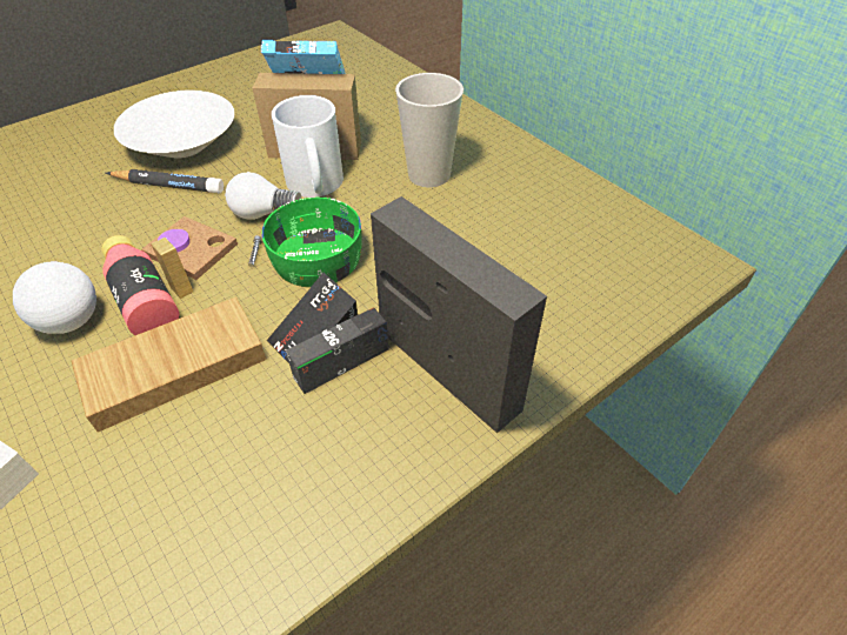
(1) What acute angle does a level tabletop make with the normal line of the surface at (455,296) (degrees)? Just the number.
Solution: 0
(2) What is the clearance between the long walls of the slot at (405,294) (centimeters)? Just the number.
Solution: 2.0
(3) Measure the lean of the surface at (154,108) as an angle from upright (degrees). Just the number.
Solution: 49
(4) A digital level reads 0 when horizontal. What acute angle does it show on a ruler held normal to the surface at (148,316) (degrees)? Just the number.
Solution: 0
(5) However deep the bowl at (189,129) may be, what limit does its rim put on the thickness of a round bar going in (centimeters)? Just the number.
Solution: 14.4
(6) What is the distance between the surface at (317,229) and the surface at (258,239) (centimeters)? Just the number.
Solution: 6.4
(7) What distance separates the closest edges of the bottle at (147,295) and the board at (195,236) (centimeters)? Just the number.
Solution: 1.0
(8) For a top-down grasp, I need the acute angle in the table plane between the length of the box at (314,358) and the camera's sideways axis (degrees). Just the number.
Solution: 34
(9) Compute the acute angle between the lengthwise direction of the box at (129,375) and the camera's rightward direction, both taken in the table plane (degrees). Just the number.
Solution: 31
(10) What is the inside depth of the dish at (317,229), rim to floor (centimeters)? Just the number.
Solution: 3.8
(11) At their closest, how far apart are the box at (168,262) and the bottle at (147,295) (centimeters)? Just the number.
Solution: 0.4
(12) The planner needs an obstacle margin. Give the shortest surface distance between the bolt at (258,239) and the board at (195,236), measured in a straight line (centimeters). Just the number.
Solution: 1.8
